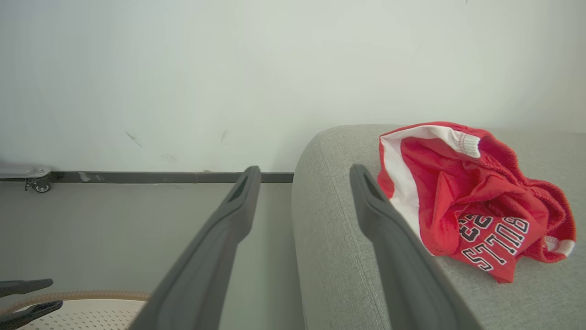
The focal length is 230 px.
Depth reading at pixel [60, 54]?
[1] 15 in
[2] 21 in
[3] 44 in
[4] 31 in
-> 2
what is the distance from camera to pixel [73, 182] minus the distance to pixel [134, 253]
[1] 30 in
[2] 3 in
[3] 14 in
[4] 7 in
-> 4
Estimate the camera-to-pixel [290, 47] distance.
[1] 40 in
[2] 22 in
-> 2
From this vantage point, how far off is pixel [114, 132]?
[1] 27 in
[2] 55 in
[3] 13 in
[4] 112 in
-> 1
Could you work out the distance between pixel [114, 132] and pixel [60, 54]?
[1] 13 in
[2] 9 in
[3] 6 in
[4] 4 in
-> 2
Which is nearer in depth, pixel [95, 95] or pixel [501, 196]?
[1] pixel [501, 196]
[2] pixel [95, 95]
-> 1
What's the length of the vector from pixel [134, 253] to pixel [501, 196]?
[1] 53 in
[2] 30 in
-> 2
